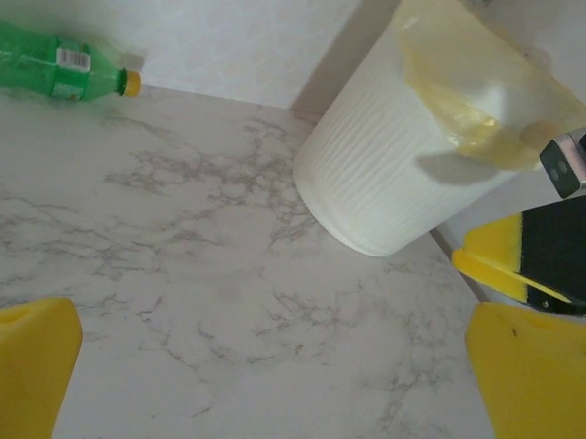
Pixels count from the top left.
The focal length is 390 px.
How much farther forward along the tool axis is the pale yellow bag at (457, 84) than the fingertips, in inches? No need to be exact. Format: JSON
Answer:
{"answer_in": 12}
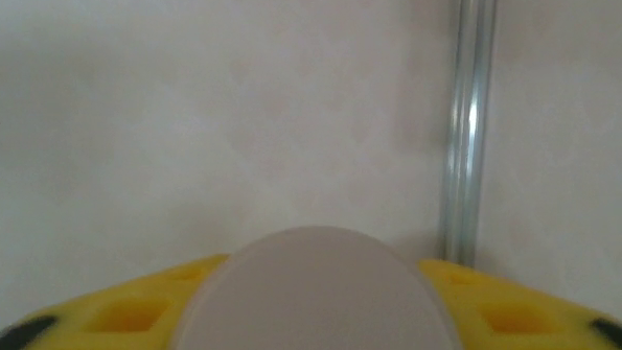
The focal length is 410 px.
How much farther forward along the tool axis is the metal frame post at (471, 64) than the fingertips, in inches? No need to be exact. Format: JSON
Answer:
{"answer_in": 14}
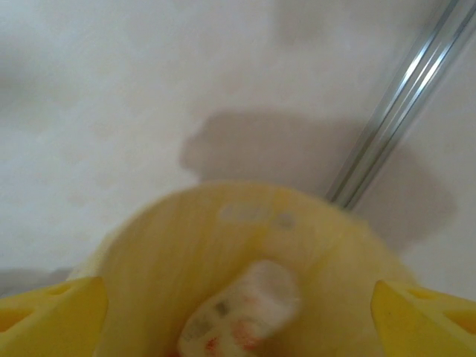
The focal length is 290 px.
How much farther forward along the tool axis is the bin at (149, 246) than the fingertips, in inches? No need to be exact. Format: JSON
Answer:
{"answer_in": 5}
